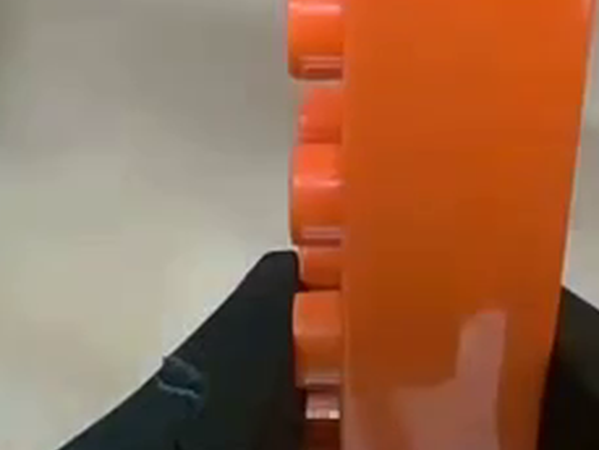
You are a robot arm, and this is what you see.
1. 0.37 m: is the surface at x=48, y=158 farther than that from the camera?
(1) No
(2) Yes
(1) No
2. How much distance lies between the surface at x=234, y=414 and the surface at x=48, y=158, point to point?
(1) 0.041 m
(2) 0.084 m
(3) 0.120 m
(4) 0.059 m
(3) 0.120 m
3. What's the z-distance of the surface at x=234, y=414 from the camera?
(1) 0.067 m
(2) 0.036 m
(1) 0.067 m
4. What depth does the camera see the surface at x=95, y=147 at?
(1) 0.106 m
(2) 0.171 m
(2) 0.171 m
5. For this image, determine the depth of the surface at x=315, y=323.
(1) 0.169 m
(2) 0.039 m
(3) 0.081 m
(3) 0.081 m
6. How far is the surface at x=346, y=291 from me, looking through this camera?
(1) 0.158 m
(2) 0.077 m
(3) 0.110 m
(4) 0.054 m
(2) 0.077 m
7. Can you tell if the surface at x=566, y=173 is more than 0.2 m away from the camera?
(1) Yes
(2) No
(2) No
